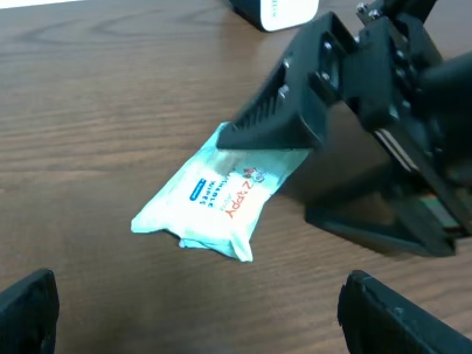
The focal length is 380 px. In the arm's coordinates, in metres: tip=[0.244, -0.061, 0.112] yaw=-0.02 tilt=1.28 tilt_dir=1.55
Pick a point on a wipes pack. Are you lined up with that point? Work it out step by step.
Wipes pack: pixel (206, 207)
Spot straight below the gripper: below the picture
Gap right in the picture ≈ 0.009 m
Gap up in the picture ≈ 0.110 m
Picture right, in the arm's axes = (cos(yaw), sin(yaw)) = (cos(-0.02), sin(-0.02)) = (1.000, -0.020)
Picture up, in the arm's axes = (-sin(yaw), cos(yaw)) = (0.020, 1.000)
Move = gap right × picture right + gap up × picture up = 0.009 × (1.000, -0.020) + 0.110 × (0.020, 1.000) = (0.011, 0.110) m
Target = tip + move = (0.244, -0.061) + (0.011, 0.110) = (0.255, 0.049) m
Length of the move = √(0.011² + 0.110²) = 0.111 m
Lined up (within 0.02 m)? 0.111 ≥ 0.02, so no
